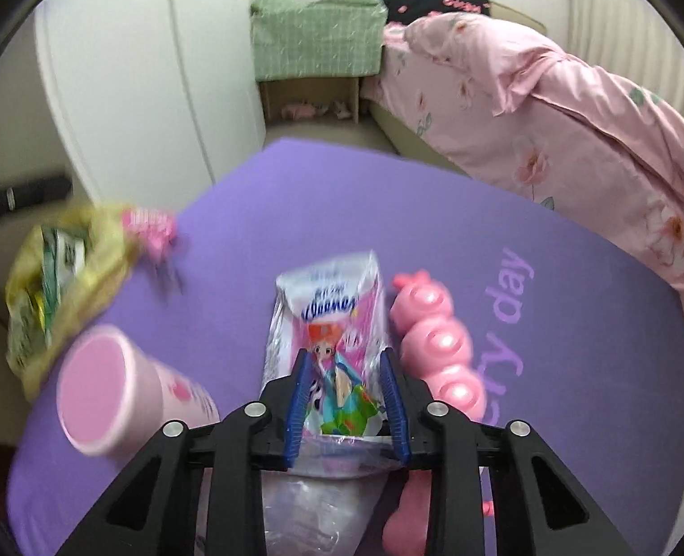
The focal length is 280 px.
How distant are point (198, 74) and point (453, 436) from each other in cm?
79.9

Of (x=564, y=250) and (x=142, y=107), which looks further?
(x=142, y=107)

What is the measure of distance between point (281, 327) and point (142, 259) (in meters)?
0.159

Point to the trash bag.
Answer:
[53, 278]

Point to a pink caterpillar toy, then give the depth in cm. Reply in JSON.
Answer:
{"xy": [439, 340], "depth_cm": 11.4}

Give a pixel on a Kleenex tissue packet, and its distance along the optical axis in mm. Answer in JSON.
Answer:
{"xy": [331, 310], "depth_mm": 130}

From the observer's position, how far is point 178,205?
0.466 metres

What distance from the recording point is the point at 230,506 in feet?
0.133

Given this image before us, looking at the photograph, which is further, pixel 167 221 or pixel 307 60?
pixel 307 60

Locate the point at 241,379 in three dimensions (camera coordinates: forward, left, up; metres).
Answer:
(0.132, 0.053, -0.053)

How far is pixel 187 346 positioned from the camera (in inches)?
5.71

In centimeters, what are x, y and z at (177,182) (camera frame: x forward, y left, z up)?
(45.6, 32.4, 19.2)

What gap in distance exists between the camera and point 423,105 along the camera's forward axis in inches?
32.36

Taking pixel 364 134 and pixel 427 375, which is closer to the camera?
pixel 427 375

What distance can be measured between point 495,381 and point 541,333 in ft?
0.157

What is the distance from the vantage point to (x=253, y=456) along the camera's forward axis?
0.060m

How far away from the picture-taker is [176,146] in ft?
1.436

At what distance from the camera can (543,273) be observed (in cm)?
16.2

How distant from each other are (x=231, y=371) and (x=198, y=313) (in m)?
0.049

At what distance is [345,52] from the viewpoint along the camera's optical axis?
3.648 ft

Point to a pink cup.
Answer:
(107, 386)
